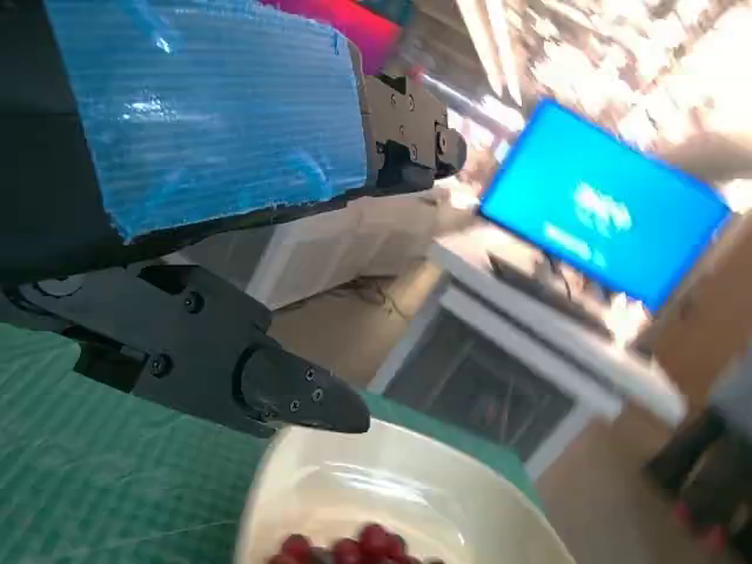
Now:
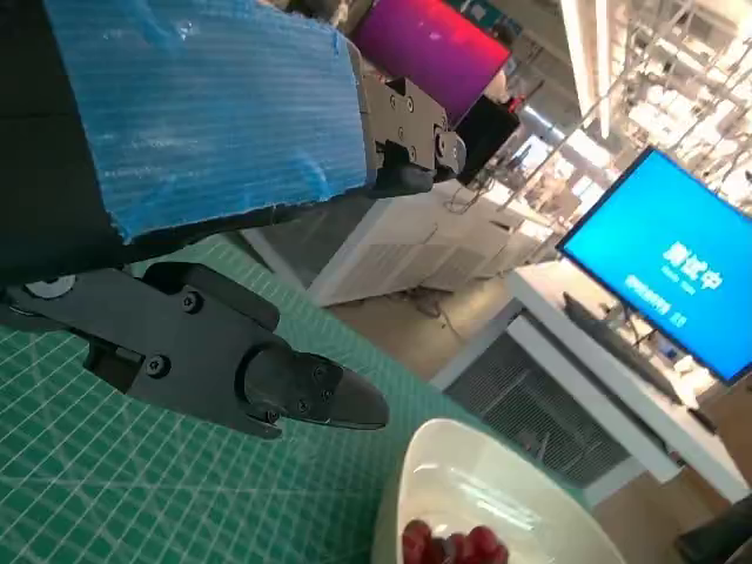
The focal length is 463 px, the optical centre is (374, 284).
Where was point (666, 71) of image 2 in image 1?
[559, 28]
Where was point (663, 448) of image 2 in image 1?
[608, 388]
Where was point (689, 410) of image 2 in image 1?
[627, 347]
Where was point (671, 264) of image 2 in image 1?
[585, 210]
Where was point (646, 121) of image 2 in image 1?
[547, 77]
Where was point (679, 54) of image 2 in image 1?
[569, 12]
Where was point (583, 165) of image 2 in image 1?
[499, 130]
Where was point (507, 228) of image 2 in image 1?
[434, 203]
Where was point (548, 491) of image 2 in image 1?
[458, 467]
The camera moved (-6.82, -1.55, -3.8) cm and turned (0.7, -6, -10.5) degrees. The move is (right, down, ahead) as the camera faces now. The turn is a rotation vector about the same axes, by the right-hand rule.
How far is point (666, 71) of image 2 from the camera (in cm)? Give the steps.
Match in image 1: (559, 28)
Lens distortion: small
With the camera's turn undone = (559, 28) rotated by (-0.7, 6, 10.5) degrees = (663, 66)
Shift in y = 66 - 71 = -5 px, too small to triangulate
Depth ≈ 406.7 cm
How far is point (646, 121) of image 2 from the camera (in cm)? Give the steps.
Match in image 1: (547, 77)
Lens distortion: small
With the camera's turn undone = (547, 77) rotated by (-0.7, 6, 10.5) degrees = (640, 114)
Shift in y = 114 - 121 = -7 px, too small to triangulate
Depth ≈ 421.0 cm
